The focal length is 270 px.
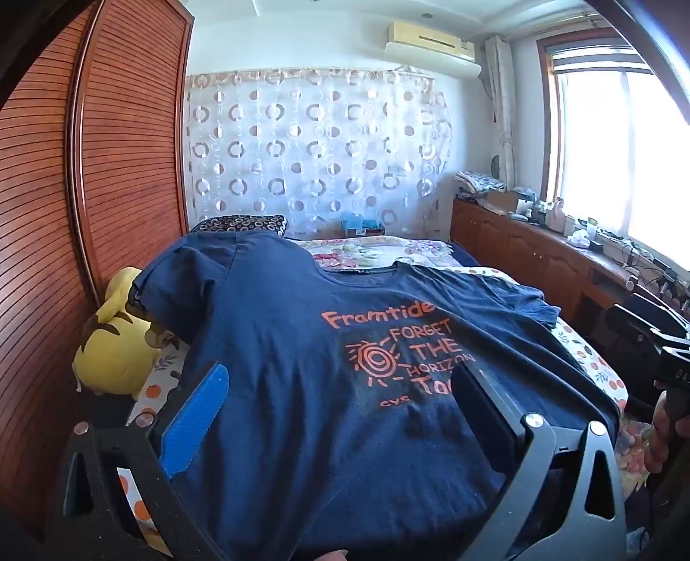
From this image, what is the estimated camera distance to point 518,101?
1.487 m

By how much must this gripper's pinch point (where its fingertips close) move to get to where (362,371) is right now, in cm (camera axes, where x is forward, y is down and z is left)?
(15.4, 5.5, -2.7)

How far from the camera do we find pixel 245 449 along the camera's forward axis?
189mm

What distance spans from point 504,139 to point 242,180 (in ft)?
7.487

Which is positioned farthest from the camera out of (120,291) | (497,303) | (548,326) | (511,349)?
(120,291)

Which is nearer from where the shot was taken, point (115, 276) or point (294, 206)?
point (115, 276)

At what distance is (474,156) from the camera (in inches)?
80.86

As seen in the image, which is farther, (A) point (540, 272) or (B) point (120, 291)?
(A) point (540, 272)

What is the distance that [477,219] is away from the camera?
76.69 inches

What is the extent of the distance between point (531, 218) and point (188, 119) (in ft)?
9.342

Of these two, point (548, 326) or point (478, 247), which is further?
point (478, 247)

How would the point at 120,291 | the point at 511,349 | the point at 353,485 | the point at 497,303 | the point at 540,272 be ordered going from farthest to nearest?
1. the point at 540,272
2. the point at 120,291
3. the point at 497,303
4. the point at 511,349
5. the point at 353,485

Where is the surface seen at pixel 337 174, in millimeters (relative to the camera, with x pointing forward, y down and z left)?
(2033, -950, 6)

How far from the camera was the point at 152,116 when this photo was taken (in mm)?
704

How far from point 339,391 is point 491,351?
21.0cm

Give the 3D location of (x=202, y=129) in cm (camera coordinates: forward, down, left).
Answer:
(168.4, -132.5, 111.9)

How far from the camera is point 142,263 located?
0.790m

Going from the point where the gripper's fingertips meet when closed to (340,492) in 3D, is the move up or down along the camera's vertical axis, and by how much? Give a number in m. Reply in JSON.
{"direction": "down", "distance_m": 0.116}

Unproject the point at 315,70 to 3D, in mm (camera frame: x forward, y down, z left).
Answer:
(1604, -1772, 183)

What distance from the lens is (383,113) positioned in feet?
5.994

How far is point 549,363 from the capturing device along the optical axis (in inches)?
10.74

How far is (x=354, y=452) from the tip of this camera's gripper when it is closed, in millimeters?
116

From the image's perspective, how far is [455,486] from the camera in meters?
0.156

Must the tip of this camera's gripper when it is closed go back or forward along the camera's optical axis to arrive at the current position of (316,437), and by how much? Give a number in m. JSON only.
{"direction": "forward", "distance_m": 0.074}

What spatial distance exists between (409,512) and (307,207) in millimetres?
2177

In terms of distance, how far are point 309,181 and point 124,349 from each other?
190.6 centimetres

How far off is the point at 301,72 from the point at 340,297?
2142 millimetres
